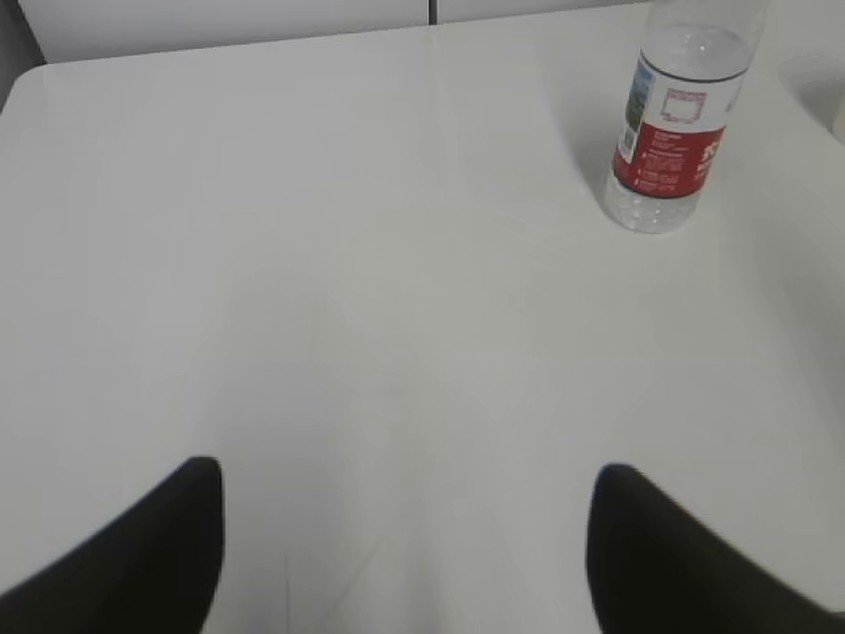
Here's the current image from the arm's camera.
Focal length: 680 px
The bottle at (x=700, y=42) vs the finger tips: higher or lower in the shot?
Higher.
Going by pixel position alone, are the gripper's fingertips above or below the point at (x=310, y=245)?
Below.
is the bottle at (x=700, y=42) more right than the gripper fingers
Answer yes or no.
Yes.
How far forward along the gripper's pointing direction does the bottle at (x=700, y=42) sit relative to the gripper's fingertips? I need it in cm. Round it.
31 centimeters.
